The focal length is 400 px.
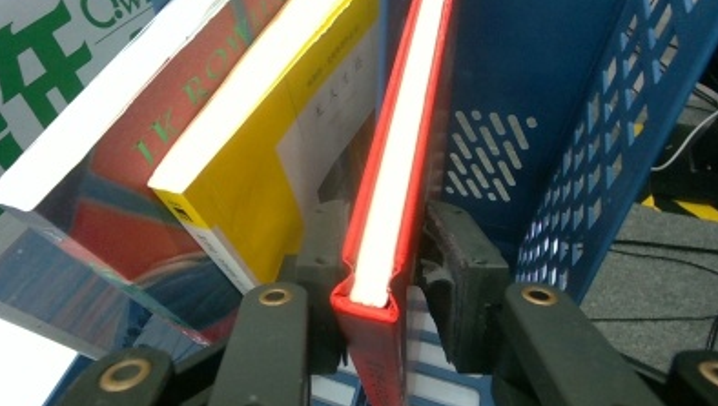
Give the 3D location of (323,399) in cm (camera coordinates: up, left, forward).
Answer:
(-14.1, 2.6, 28.2)

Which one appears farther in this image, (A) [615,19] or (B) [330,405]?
(B) [330,405]

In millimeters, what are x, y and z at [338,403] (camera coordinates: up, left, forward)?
(-143, 15, 280)

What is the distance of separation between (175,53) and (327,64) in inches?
2.50

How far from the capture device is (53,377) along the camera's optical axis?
0.310m

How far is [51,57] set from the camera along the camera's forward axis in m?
0.148

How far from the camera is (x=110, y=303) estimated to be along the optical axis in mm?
200

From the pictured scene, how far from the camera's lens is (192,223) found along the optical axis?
129mm

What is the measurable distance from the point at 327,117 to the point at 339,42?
1.26 inches

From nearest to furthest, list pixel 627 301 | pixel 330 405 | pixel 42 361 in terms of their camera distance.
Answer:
pixel 330 405, pixel 42 361, pixel 627 301

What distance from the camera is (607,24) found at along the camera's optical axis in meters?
0.181

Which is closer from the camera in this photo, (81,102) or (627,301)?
(81,102)

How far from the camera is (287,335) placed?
0.059 meters

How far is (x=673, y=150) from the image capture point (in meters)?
1.127

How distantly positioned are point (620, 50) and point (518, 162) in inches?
4.30

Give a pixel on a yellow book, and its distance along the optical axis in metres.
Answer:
(265,152), 0.144 metres

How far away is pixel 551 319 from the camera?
63 mm

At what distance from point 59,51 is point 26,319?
0.366ft
